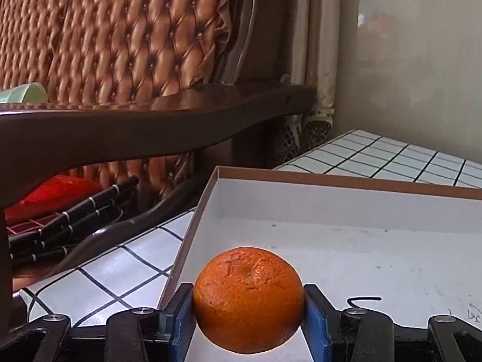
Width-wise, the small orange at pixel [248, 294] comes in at 1.5 in.
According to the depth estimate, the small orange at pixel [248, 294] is 5.0 in from the camera.
